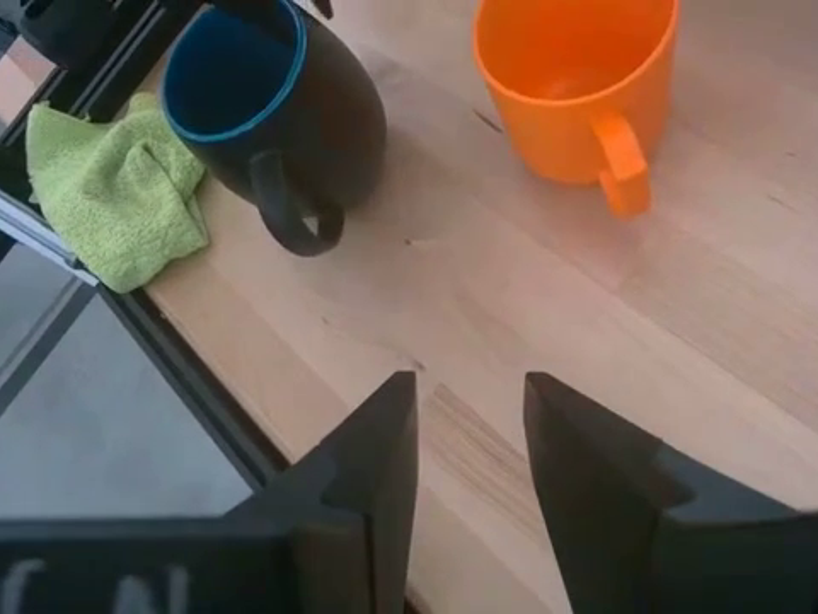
(1) Would the tool's pointing direction hit within 4.2 centimetres of the orange mug?
Solution: No.
(2) Would the tool's pointing direction hit within 4 centimetres of the handle at pixel (283, 203)?
Solution: No.
(3) Moving forward 9.7 centimetres along where it's aimed, does the hand stay short of the handle at pixel (283, 203)?
Solution: Yes.
(4) how far ahead along the gripper direction is the orange mug
Tell me briefly.
Solution: 23.1 centimetres along the approach axis.
